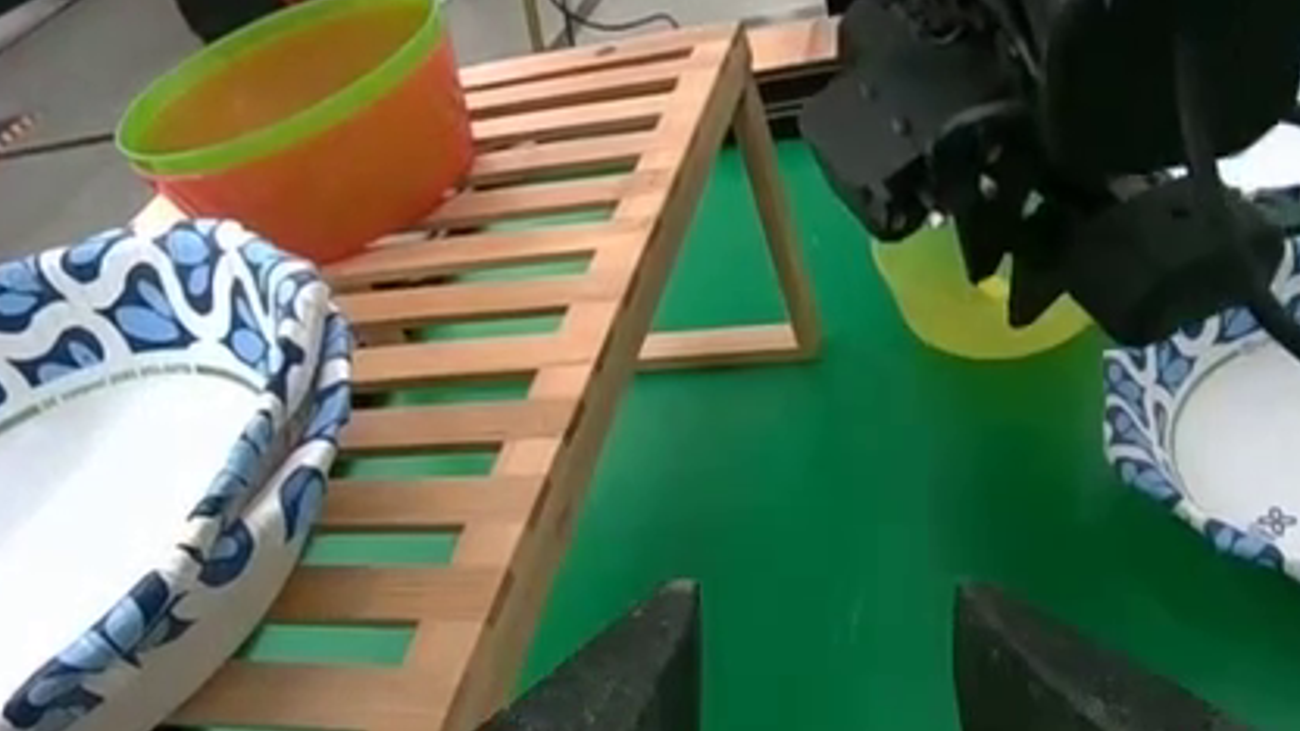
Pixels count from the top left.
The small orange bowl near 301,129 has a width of 0.099 meters.
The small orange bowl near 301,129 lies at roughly 0.305 meters from the camera.
